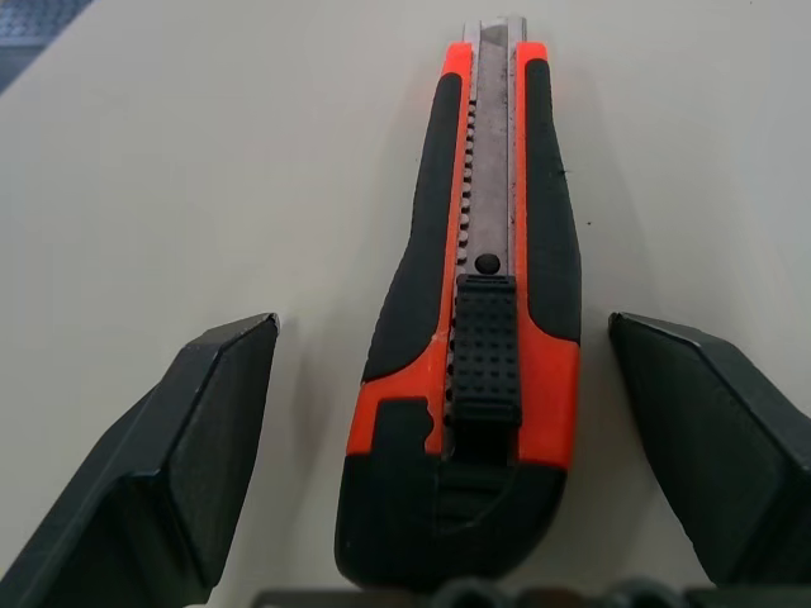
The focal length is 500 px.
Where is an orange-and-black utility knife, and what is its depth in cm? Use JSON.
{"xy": [460, 446], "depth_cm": 7.5}
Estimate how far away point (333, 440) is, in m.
0.095
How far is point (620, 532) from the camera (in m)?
0.082
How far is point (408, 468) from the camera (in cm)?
7.0
